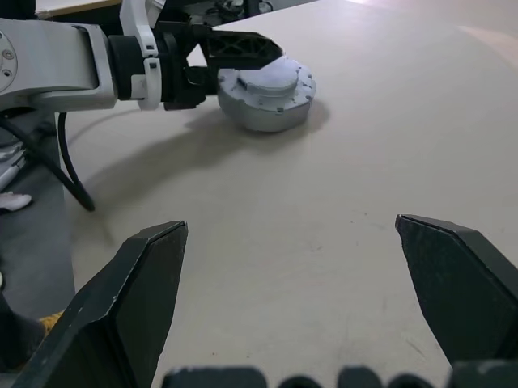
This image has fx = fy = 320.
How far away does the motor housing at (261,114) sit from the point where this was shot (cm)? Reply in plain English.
The estimated depth of the motor housing at (261,114) from the camera is 27.2 cm.
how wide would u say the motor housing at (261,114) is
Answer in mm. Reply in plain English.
The real width of the motor housing at (261,114) is roughly 60 mm.
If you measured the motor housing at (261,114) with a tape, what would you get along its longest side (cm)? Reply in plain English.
The real-world length of the motor housing at (261,114) comes to approximately 9.0 cm.
